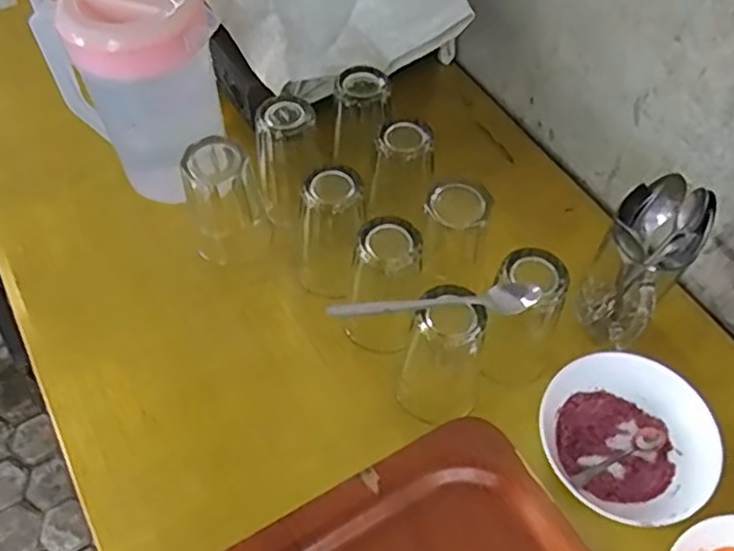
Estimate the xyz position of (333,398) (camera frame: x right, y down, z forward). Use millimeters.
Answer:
(-30, 111, 626)

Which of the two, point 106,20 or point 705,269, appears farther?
point 705,269

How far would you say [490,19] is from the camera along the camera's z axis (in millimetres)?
826

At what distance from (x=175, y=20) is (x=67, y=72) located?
154 millimetres

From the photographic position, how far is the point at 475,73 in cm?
89.5

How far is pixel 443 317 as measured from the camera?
0.545 metres

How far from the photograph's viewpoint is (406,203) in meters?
0.714

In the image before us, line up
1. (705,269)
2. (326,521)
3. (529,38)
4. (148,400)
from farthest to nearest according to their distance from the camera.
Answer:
(529,38) > (705,269) > (148,400) > (326,521)

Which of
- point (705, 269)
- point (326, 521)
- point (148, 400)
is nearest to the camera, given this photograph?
point (326, 521)

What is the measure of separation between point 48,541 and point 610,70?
1.273 metres

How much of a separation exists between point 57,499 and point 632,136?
1.234 meters

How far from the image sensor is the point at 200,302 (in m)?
0.682

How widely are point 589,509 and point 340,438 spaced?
212mm

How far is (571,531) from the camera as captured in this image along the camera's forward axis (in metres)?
0.552

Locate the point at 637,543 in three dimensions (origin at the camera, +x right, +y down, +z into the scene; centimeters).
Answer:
(20.9, 20.7, 53.4)

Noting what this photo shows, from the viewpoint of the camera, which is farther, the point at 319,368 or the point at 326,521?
the point at 319,368

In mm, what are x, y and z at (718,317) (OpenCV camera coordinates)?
(359, 43, 705)

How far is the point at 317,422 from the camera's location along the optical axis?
1.985 ft

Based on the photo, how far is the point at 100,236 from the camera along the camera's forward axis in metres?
0.725

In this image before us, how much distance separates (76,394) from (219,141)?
27.5 cm

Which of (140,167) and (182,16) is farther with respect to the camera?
(140,167)

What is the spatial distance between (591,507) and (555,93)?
1.477 ft

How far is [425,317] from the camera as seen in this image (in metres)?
0.546
